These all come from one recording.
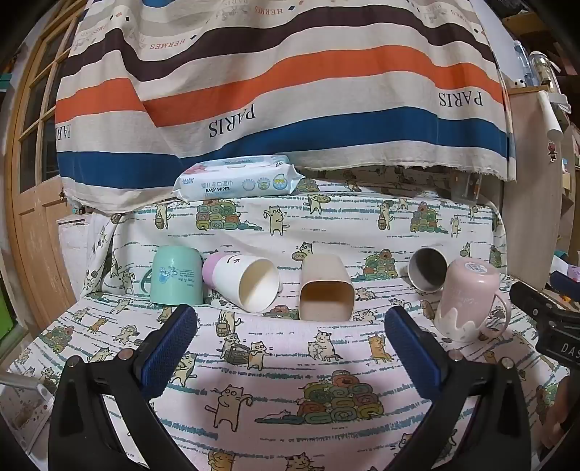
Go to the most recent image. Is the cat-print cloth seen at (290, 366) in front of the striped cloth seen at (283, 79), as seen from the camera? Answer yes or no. Yes
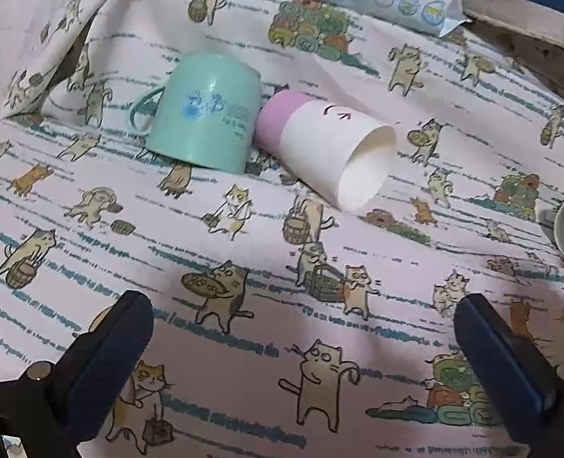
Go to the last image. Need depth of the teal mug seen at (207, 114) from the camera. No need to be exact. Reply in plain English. The camera sees the teal mug seen at (207, 114) at a depth of 256 millimeters.
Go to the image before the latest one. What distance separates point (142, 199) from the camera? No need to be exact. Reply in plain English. By my estimate, point (142, 199) is 332 millimeters from the camera.
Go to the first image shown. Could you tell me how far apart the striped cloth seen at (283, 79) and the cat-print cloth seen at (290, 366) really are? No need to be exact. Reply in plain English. Between the striped cloth seen at (283, 79) and the cat-print cloth seen at (290, 366), the distance is 455 millimeters.
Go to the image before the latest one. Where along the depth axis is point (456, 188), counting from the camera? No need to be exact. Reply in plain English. Point (456, 188) lies at roughly 399 millimeters from the camera.
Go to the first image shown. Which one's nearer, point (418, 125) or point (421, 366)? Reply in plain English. Between point (418, 125) and point (421, 366), the one more in the foreground is point (421, 366).
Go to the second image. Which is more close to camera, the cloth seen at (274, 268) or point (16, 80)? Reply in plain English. In the comparison between the cloth seen at (274, 268) and point (16, 80), the closer to the camera is the cloth seen at (274, 268).
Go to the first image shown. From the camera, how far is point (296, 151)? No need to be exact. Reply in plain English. Looking through the camera, point (296, 151) is about 410 millimeters away.
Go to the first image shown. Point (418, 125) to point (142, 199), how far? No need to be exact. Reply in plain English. The straight-line distance between point (418, 125) and point (142, 199) is 508 millimeters.
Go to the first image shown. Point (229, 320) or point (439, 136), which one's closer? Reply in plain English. From the camera's viewpoint, the closer of point (439, 136) and point (229, 320) is point (229, 320).
